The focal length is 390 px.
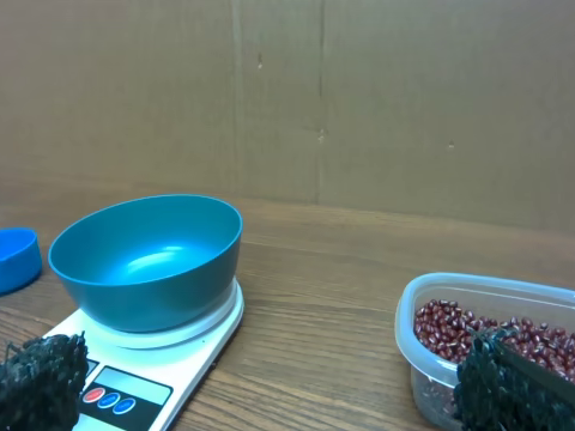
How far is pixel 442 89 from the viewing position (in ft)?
1.769

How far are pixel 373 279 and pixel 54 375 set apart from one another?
0.405 m

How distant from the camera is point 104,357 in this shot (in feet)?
1.045

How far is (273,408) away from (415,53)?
477mm

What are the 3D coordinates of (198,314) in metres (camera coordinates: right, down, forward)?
(-0.075, 0.083, 0.326)

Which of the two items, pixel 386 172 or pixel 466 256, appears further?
pixel 386 172

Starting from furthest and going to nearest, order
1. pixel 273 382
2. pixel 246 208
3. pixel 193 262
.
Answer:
pixel 246 208, pixel 193 262, pixel 273 382

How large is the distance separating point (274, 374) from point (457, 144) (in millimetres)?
415

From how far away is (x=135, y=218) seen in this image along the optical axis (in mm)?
413

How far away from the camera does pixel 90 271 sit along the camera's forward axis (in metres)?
0.368

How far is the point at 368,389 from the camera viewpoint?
1.028ft

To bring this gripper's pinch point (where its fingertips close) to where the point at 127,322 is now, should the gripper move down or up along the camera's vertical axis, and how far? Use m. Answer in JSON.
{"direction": "down", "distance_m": 0.050}

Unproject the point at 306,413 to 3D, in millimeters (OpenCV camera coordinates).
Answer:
(14, 150, 294)

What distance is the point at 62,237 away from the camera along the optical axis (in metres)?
0.345

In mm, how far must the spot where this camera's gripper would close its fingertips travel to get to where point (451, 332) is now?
246

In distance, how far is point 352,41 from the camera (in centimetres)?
55.3

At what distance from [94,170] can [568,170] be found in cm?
82.9

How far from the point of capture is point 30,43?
735mm

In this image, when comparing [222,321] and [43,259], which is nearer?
[222,321]

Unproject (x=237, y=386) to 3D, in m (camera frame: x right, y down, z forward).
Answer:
(-0.041, 0.140, 0.318)

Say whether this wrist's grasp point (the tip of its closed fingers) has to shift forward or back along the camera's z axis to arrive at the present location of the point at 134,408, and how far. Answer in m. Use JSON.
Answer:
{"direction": "forward", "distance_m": 0.182}

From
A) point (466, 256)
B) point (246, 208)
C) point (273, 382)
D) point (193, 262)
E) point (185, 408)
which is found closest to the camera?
point (185, 408)

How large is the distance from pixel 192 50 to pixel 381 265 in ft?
1.500

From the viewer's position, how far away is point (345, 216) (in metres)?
0.617

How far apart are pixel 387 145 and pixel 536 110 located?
0.194 metres

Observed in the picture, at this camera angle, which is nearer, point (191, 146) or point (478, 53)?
point (478, 53)

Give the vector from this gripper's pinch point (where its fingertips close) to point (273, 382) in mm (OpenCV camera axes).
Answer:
(-9, 104, 227)
